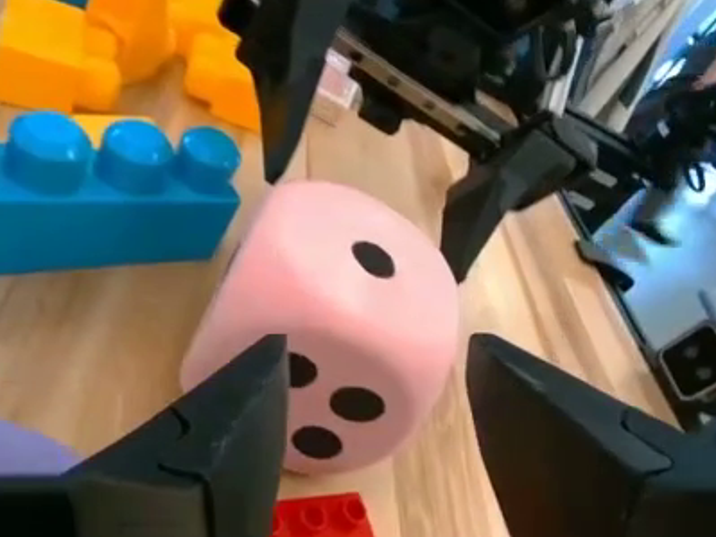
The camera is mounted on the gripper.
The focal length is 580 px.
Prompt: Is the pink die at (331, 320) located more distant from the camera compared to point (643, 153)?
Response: no

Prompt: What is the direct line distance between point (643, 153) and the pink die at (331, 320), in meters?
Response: about 0.767m

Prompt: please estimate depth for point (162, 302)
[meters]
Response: about 0.240m

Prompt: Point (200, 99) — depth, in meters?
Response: about 0.365m

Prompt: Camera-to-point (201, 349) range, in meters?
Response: about 0.183m

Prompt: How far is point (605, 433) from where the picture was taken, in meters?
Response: about 0.068m

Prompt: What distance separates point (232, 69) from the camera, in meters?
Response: about 0.354m

